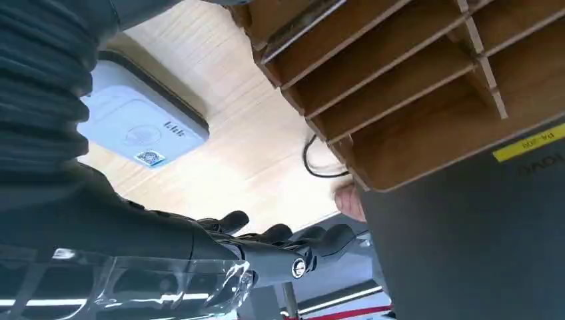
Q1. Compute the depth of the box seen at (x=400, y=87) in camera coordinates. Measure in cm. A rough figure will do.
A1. 19 centimetres.

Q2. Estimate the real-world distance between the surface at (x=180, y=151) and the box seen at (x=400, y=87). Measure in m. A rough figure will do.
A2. 0.23 metres.

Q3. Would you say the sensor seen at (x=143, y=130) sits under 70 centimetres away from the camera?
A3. Yes.

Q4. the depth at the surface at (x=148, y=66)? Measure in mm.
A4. 255 millimetres.

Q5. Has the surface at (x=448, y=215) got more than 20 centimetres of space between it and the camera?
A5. Yes.

